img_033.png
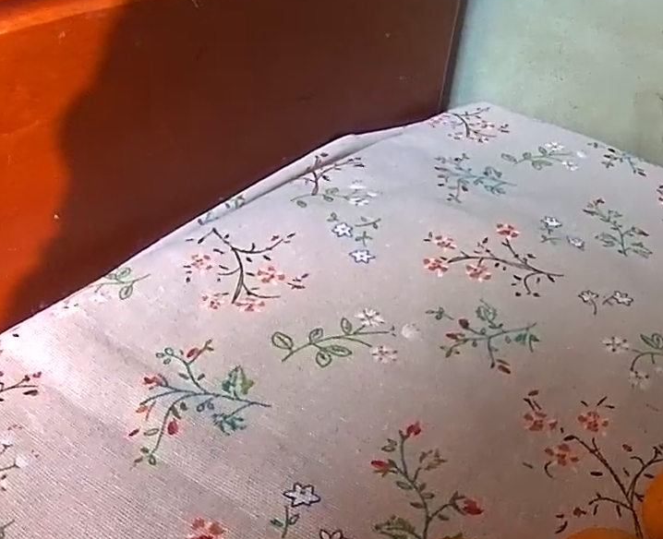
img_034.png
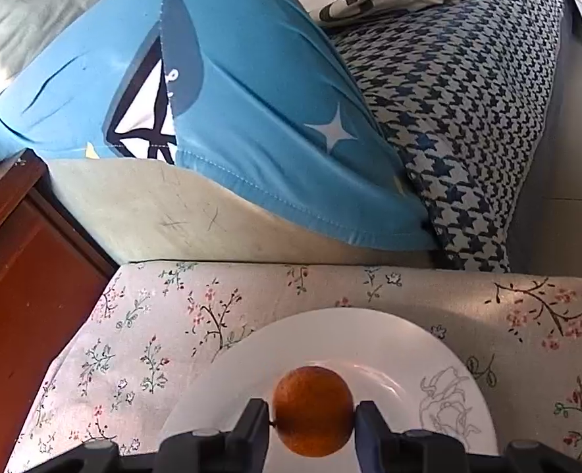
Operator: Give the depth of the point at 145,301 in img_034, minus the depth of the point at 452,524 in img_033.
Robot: 23.0 cm.
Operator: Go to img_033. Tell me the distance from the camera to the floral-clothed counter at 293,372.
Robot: 23.1 cm.
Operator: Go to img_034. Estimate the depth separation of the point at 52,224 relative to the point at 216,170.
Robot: 15.5 cm.
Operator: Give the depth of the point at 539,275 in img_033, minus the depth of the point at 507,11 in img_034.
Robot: -25.2 cm.
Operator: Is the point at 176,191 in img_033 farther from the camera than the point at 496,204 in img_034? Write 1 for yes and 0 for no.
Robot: 0
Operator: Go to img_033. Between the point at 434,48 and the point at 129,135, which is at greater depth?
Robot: The point at 434,48.
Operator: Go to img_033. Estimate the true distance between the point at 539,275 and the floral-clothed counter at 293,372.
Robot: 12.1 cm.
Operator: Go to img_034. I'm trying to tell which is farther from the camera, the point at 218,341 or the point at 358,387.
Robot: The point at 218,341.
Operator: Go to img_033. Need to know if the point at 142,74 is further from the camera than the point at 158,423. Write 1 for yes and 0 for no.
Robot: 1
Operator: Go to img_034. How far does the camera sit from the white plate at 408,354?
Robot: 23.2 cm.
